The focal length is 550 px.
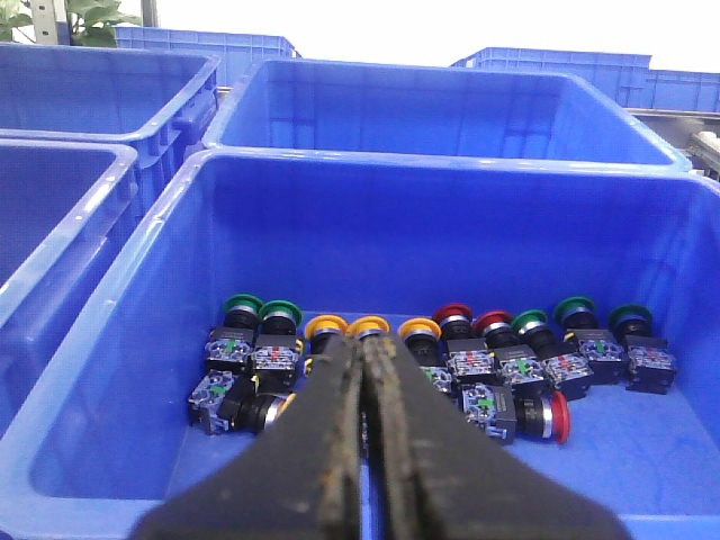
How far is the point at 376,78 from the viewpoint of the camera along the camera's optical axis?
713 millimetres

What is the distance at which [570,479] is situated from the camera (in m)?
0.395

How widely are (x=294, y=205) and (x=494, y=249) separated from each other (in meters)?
0.179

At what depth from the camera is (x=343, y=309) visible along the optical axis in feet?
1.704

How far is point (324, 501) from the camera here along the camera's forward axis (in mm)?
57

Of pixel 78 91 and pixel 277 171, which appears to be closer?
pixel 277 171

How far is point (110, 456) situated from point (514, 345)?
315 millimetres

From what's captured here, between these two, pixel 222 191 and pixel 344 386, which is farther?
pixel 222 191

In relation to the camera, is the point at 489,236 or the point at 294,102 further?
the point at 294,102

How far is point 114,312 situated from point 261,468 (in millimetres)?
241

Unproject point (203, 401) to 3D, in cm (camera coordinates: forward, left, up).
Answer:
(39.6, 11.2, -10.9)

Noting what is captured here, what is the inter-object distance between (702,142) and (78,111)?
1.040 metres

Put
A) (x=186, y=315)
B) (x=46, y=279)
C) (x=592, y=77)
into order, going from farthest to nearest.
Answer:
(x=592, y=77)
(x=186, y=315)
(x=46, y=279)

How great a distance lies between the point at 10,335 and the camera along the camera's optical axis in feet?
0.910

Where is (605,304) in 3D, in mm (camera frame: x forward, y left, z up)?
(520, -228, -53)

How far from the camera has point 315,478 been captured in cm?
6.2

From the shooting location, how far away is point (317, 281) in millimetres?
503

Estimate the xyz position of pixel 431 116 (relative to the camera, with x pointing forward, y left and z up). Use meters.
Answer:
(0.732, -0.093, 0.173)

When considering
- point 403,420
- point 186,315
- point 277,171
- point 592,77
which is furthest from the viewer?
point 592,77

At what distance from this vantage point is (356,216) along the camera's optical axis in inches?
18.55

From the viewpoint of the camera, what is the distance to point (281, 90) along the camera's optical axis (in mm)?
718

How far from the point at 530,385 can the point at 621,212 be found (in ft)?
0.552

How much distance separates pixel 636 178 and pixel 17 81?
2.395 ft
